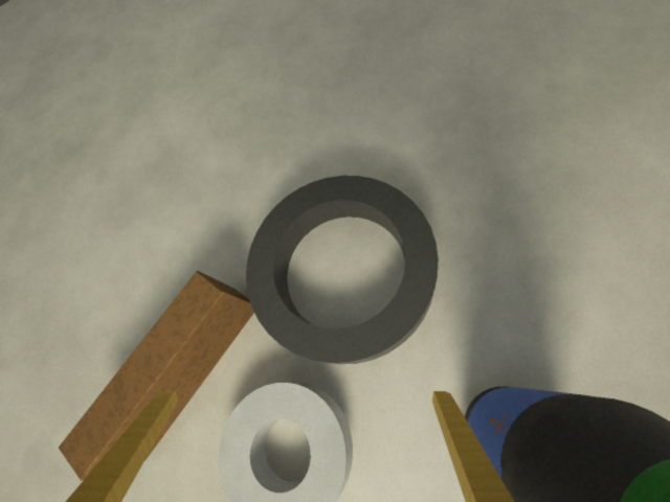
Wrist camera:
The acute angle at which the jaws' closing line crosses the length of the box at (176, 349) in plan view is 54°.
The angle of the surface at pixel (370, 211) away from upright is 1°.
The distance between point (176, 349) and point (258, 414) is 54 millimeters.
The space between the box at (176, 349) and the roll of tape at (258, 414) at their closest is 34 millimeters.
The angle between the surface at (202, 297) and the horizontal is 0°.
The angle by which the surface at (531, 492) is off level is 72°.
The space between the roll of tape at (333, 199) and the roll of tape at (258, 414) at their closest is 14 millimeters.
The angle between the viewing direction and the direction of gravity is 24°.
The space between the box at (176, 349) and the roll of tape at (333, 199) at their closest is 5 millimeters.
